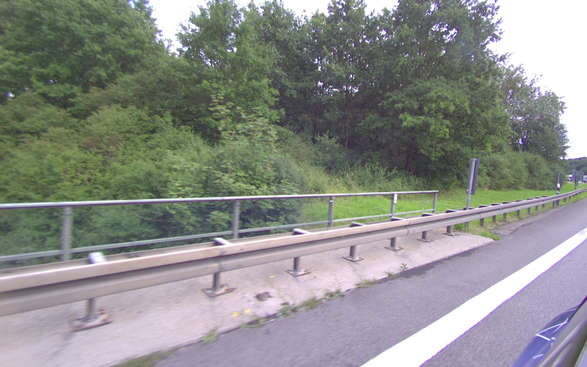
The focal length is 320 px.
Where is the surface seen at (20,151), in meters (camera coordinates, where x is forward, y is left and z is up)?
(12.84, 11.17, 1.27)

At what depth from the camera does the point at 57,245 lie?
9680mm

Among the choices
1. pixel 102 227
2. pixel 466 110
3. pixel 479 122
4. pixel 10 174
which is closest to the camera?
pixel 102 227

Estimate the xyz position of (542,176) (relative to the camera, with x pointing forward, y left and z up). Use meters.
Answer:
(39.48, -31.02, 0.82)

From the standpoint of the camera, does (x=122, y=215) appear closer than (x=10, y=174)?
Yes

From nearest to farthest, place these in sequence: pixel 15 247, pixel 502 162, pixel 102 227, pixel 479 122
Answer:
pixel 102 227 < pixel 15 247 < pixel 479 122 < pixel 502 162

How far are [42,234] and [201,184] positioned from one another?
6.43 metres

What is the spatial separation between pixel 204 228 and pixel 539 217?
44.7 ft

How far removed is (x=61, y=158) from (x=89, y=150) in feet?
6.01

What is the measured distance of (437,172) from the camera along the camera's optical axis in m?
24.4

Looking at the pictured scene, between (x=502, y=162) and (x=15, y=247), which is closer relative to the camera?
(x=15, y=247)

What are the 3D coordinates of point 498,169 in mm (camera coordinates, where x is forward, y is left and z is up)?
(31162, -20214, 1289)

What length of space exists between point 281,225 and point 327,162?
12672 mm

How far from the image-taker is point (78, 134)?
521 inches

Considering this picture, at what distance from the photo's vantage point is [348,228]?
30.7 feet

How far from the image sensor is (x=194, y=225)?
725cm

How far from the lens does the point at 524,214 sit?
13108mm

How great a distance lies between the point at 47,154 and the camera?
1023 cm

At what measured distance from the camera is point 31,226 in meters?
10.0

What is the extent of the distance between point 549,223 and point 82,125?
18354 mm

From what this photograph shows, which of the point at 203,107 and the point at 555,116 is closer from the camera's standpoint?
the point at 203,107

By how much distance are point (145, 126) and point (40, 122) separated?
4430 millimetres

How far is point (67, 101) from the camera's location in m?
17.2
